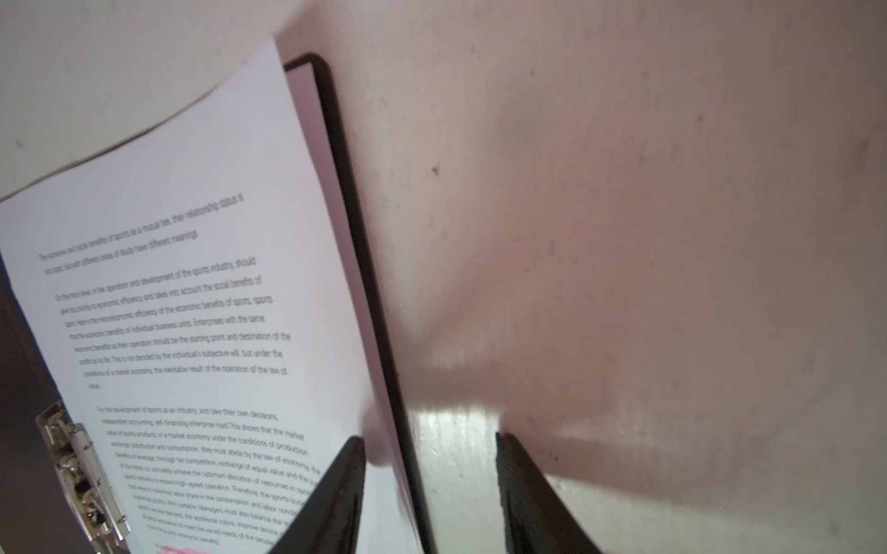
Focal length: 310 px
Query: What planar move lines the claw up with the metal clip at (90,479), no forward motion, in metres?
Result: Left by 0.179 m, down by 0.078 m.
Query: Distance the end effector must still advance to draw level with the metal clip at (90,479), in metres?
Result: 0.042 m.
